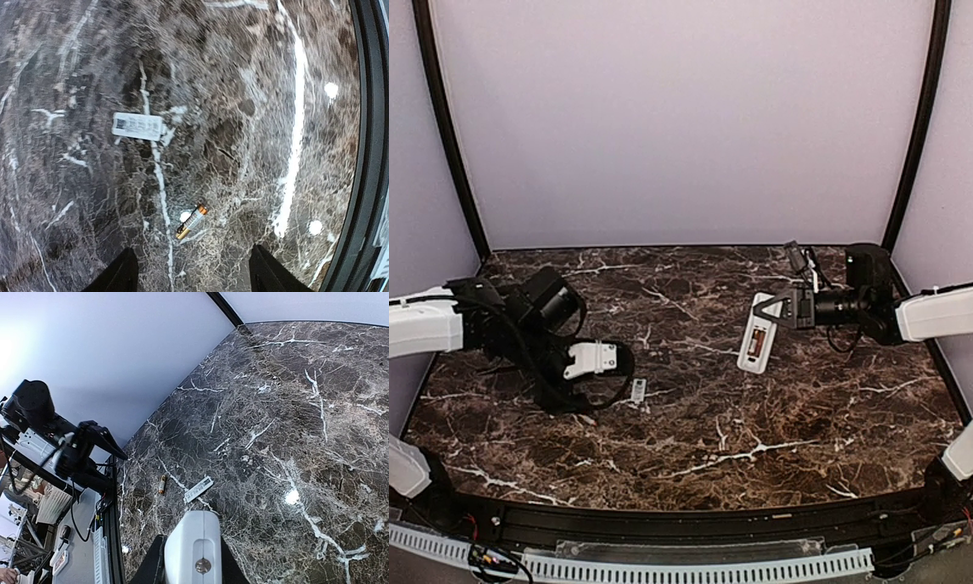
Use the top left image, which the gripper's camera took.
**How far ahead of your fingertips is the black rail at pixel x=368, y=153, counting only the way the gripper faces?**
About 9.0 centimetres along the axis.

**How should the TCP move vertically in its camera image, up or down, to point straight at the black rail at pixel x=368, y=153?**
Nudge it up.

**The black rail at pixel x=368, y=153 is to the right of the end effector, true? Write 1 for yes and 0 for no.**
1

